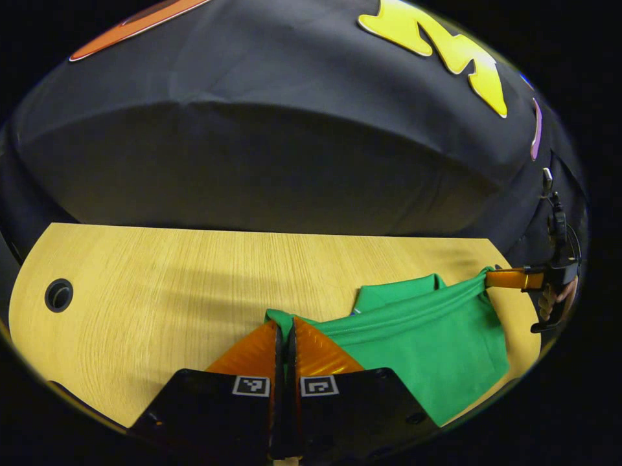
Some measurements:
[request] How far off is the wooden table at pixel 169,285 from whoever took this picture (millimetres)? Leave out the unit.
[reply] 158
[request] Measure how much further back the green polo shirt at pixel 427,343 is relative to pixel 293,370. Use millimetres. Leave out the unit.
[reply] 91
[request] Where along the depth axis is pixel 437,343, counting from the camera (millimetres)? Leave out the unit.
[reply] 166
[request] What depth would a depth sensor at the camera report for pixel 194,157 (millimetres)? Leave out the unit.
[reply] 166
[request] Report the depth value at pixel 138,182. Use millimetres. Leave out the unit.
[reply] 161
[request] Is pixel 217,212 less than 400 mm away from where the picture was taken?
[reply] yes
